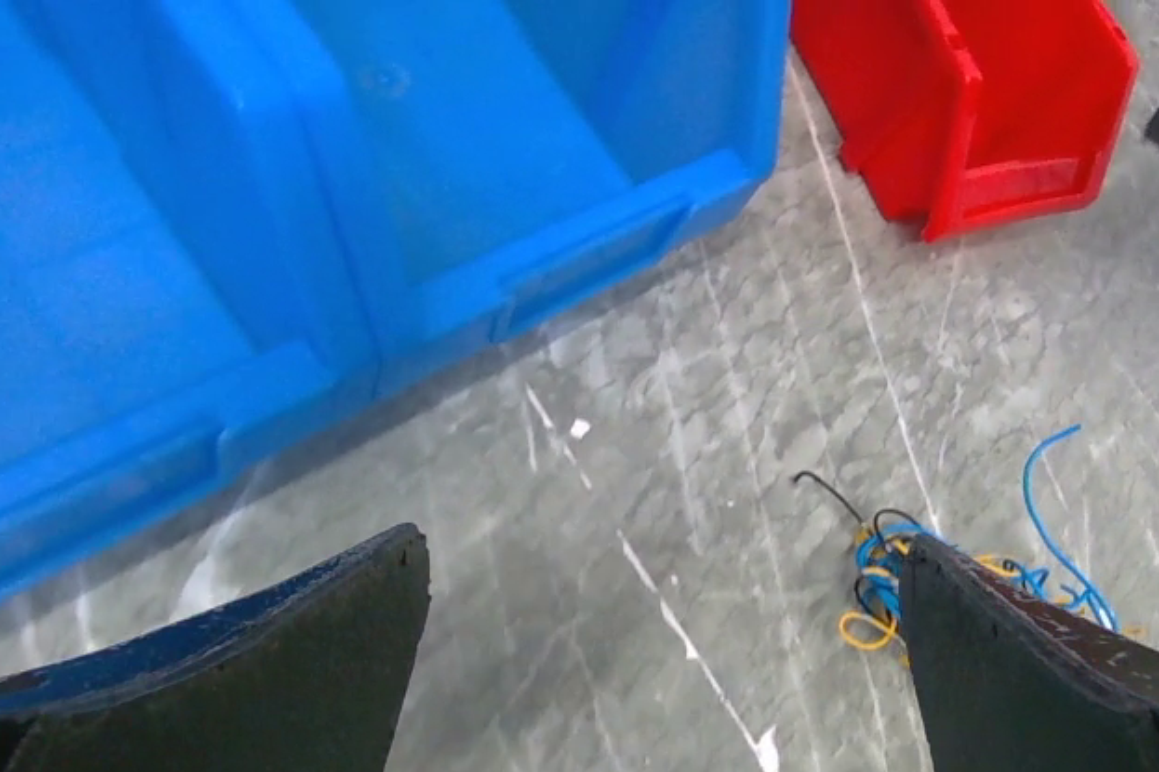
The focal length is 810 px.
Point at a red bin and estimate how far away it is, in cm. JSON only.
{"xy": [973, 88], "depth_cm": 30.9}
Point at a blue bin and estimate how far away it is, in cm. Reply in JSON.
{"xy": [261, 199], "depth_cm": 16.2}
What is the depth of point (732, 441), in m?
0.302
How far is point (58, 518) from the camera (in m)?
0.171
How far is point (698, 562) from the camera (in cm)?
28.0
